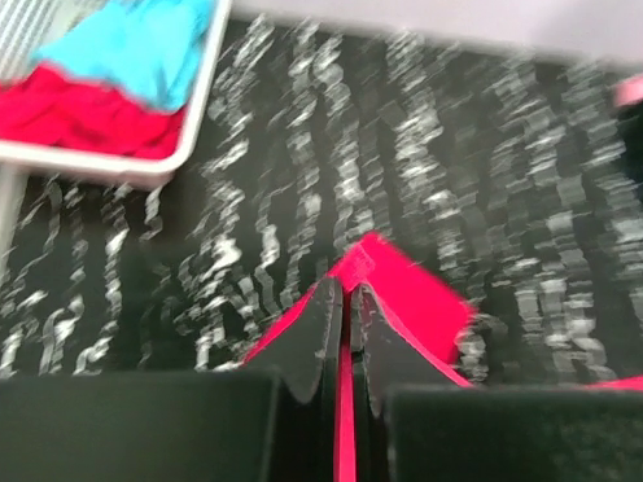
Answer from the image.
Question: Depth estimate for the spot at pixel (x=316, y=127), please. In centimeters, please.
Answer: The camera is 71 cm from the spot at pixel (x=316, y=127).

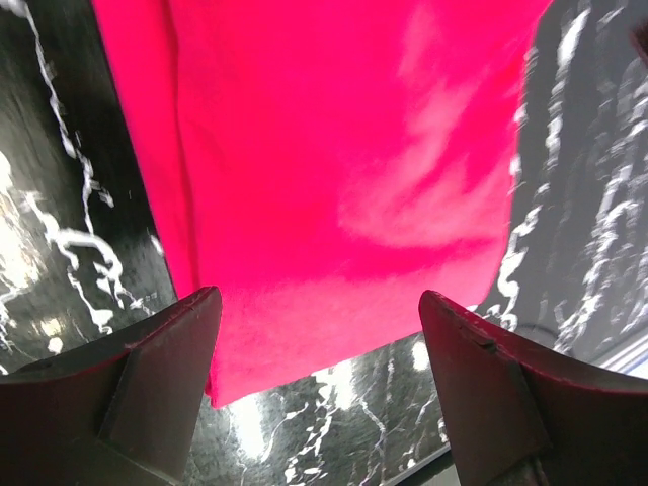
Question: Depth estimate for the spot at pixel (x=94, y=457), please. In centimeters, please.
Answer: The camera is 7 cm from the spot at pixel (x=94, y=457).

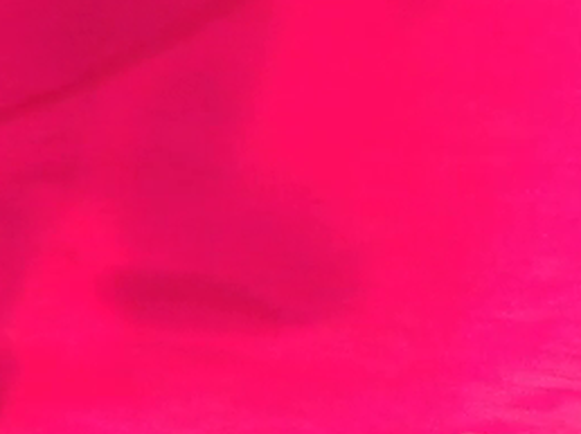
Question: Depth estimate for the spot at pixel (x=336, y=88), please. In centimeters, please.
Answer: The camera is 14 cm from the spot at pixel (x=336, y=88).

